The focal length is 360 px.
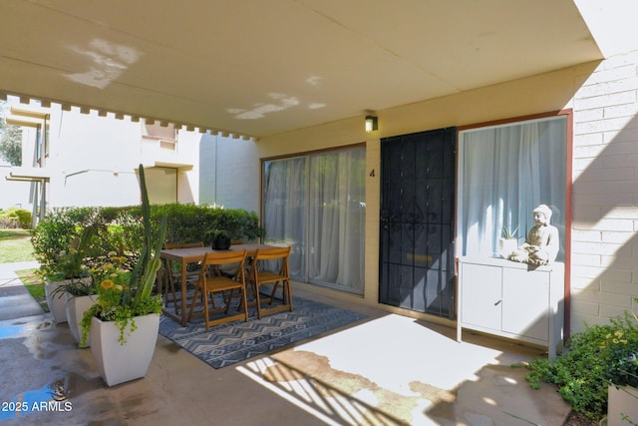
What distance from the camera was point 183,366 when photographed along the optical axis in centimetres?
314

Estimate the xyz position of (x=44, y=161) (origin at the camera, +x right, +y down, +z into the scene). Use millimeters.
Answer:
(-10078, -1902, 13383)

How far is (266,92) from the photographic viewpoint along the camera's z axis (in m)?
4.31

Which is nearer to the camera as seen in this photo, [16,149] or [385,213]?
[385,213]

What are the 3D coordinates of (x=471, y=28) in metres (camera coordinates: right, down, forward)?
(1.14, -1.38, 2.74)

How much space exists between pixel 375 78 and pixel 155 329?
315 centimetres

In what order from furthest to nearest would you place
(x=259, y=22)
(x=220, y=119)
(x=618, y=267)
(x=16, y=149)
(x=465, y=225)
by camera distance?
(x=16, y=149)
(x=220, y=119)
(x=465, y=225)
(x=618, y=267)
(x=259, y=22)

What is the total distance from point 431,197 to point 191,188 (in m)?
8.63

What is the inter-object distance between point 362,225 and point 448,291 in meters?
1.57

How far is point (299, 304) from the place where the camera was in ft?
16.9

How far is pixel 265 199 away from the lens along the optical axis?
686cm

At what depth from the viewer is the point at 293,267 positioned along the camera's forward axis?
254 inches

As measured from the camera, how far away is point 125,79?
153 inches

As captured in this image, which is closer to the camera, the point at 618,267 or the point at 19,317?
the point at 618,267

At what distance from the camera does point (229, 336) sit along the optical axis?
387 cm

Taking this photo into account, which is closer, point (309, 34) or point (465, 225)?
point (309, 34)

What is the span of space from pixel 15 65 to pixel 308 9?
305 cm

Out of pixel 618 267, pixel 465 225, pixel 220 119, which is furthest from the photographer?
pixel 220 119

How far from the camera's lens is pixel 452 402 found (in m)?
2.59

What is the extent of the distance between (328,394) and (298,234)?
12.4 feet

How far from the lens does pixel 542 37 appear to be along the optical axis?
112 inches

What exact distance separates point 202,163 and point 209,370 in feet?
20.2

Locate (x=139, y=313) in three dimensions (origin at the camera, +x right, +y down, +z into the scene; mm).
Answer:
(-1414, 791, 2865)
